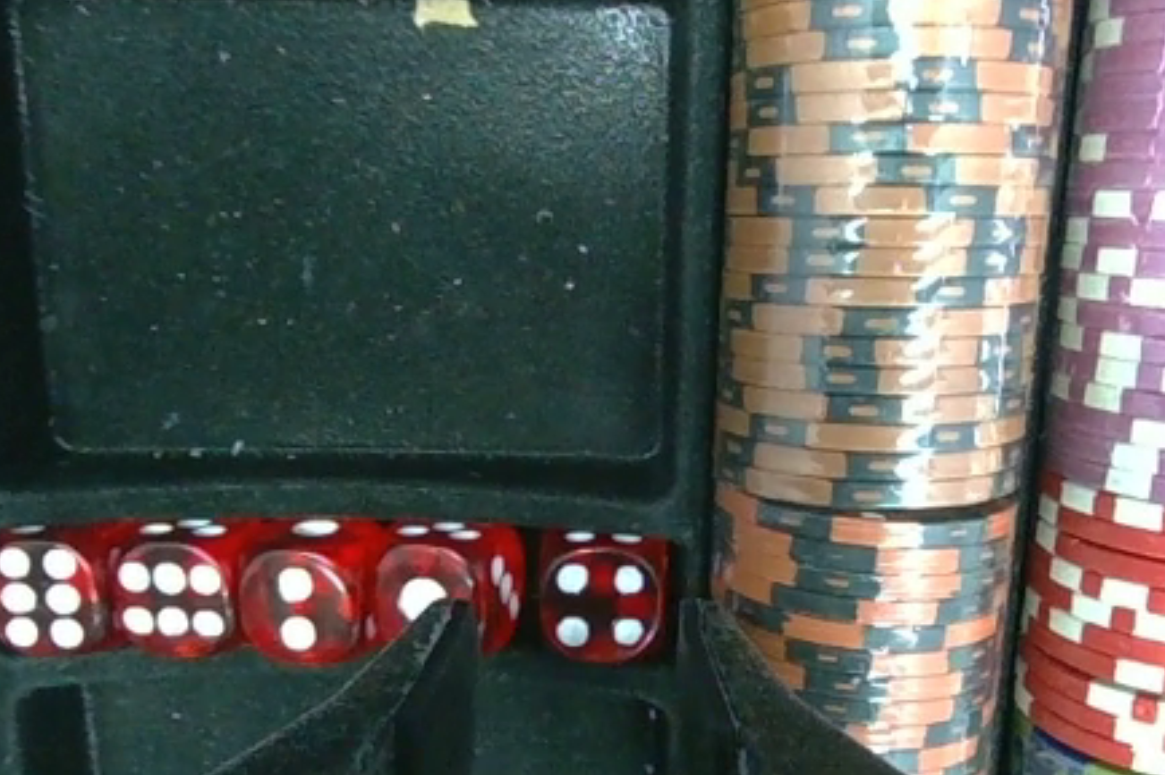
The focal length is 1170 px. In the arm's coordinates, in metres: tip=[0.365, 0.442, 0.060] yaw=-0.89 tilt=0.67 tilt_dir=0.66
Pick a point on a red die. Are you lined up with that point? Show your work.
Red die: pixel (597, 575)
Where the gripper would land if it went straight down: (585, 596)
Offset right in the picture ≈ 0.002 m
Offset up in the picture ≈ 0.002 m
Picture right, in the arm's axes = (cos(yaw), sin(yaw)) = (cos(-0.89), sin(-0.89)) = (0.629, -0.777)
Picture up, in the arm's axes = (-sin(yaw), cos(yaw)) = (0.777, 0.629)
Move = offset right × picture right + offset up × picture up = 0.002 × (0.629, -0.777) + 0.002 × (0.777, 0.629) = (0.003, 0.000) m
Goal = tip + move = (0.365, 0.442) + (0.003, 0.000) = (0.368, 0.442) m
Distance to move = √(0.003² + 0.000²) = 0.003 m
Lined up (within 0.02 m)? 0.003 < 0.02, so yes
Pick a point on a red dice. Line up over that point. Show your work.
Red dice: pixel (454, 561)
Where the gripper would land if it went straight down: (585, 596)
Offset right in the picture ≈ -0.018 m
Offset up in the picture ≈ 0.005 m
Picture right, in the arm's axes = (cos(yaw), sin(yaw)) = (cos(-0.89), sin(-0.89)) = (0.629, -0.777)
Picture up, in the arm's axes = (-sin(yaw), cos(yaw)) = (0.777, 0.629)
Move = offset right × picture right + offset up × picture up = -0.018 × (0.629, -0.777) + 0.005 × (0.777, 0.629) = (-0.007, 0.017) m
Goal = tip + move = (0.365, 0.442) + (-0.007, 0.017) = (0.358, 0.459) m
Distance to move = √((-0.007)² + 0.017²) = 0.018 m
Lined up already (within 0.02 m)? 0.018 < 0.02, so yes
